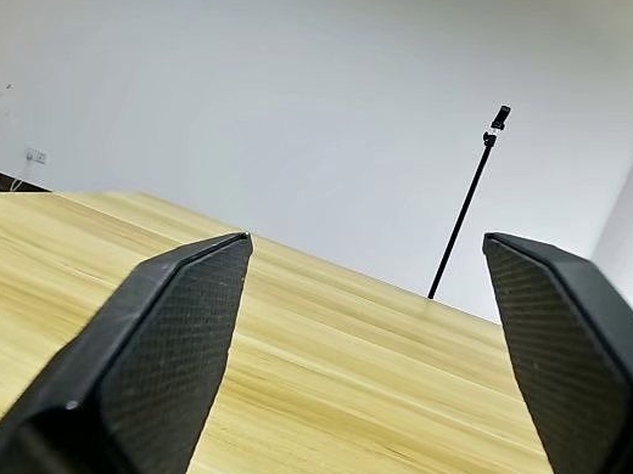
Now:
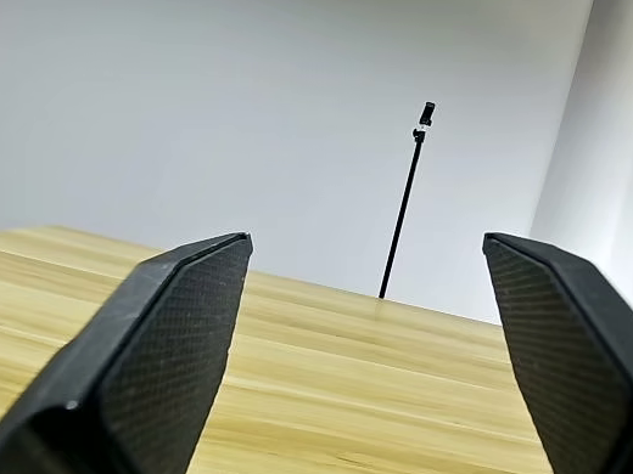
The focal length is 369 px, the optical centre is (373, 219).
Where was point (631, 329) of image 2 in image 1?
on the gripper
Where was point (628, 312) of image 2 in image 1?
on the gripper
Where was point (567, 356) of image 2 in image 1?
on the gripper
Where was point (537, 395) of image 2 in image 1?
on the gripper
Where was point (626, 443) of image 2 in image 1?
on the gripper
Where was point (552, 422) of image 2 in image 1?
on the gripper
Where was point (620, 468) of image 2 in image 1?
on the gripper
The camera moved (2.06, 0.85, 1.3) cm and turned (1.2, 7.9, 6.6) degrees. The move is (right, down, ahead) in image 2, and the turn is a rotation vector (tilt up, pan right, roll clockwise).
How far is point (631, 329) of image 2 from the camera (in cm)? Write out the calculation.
Same point in image 1: it moves with the camera, so can't triangulate
Depth ≈ 6.0 cm
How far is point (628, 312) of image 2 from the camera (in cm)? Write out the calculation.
Same point in image 1: it moves with the camera, so can't triangulate
Depth ≈ 6.2 cm
